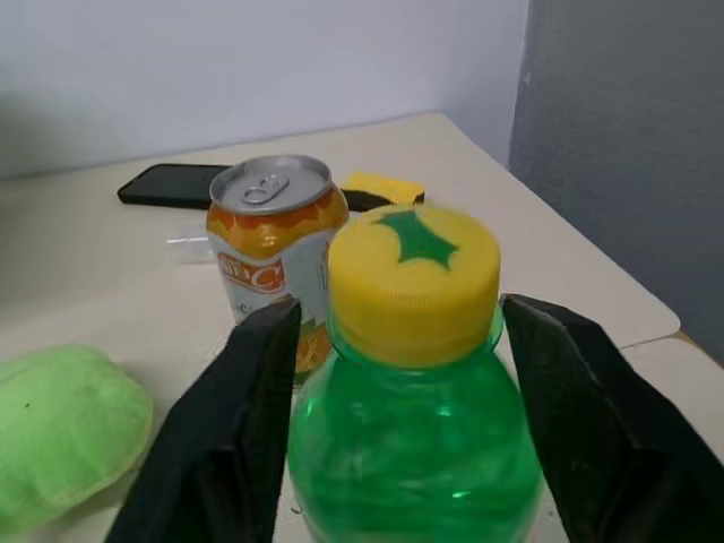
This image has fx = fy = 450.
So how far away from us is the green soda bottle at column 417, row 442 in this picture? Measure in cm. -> 8.5 centimeters
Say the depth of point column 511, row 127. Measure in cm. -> 66.1 centimeters
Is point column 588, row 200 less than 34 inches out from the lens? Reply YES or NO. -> YES
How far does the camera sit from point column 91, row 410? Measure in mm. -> 199 millimeters
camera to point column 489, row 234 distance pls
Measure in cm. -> 8.3 centimeters
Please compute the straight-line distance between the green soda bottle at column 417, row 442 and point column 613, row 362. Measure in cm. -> 3.8 centimeters
